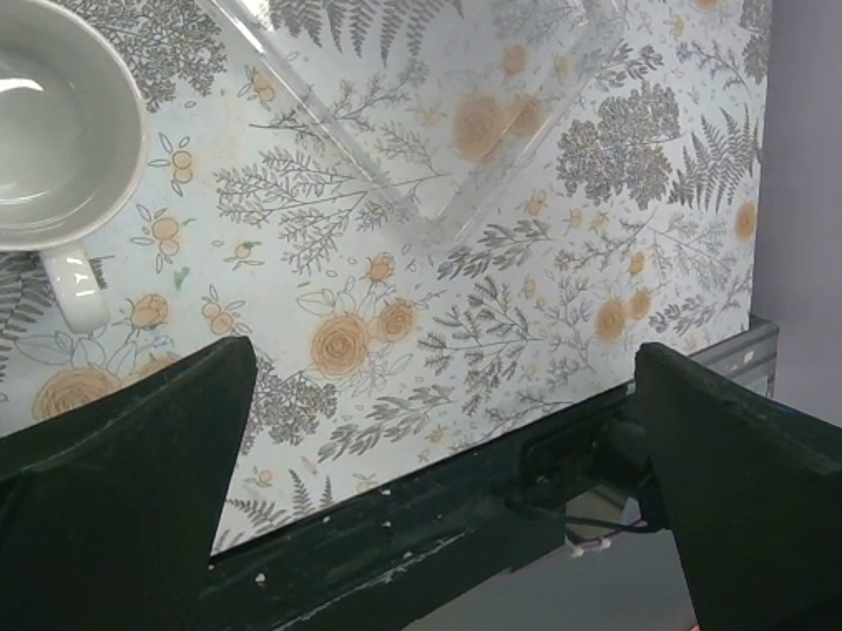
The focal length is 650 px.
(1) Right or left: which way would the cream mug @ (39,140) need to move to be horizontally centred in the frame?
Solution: Right.
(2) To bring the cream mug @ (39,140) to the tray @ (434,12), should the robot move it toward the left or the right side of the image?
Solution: Right.
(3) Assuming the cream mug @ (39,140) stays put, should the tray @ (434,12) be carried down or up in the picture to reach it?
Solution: Down.
